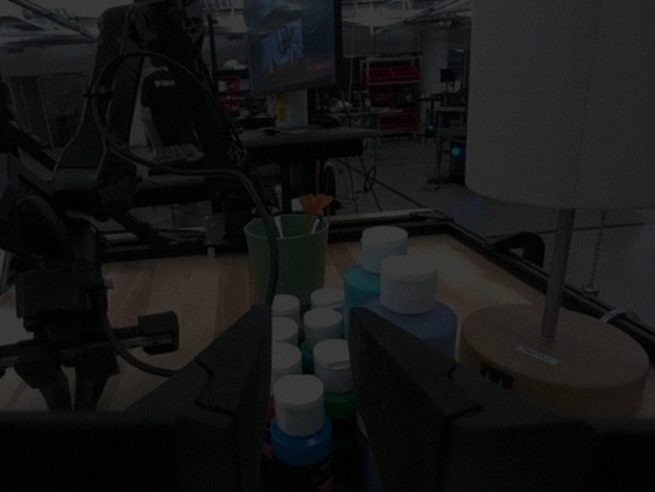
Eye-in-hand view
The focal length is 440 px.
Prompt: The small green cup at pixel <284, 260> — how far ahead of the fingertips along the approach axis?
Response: Something like 30.2 centimeters.

